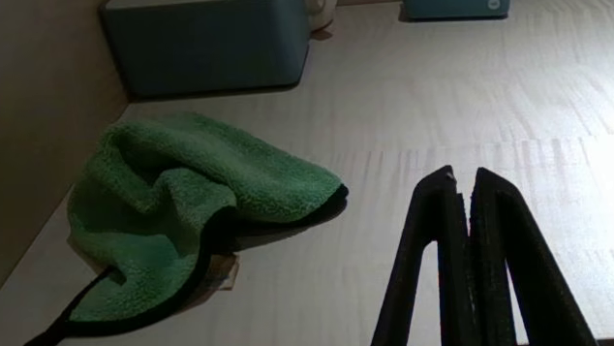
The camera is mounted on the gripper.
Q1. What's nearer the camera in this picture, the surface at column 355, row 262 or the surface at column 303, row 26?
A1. It looks like the surface at column 355, row 262 is nearer.

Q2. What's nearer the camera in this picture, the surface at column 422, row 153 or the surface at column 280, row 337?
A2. It looks like the surface at column 280, row 337 is nearer.

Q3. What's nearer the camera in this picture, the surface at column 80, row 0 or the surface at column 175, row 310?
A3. It looks like the surface at column 175, row 310 is nearer.

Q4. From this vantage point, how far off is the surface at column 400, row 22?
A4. It's 70.0 centimetres away.

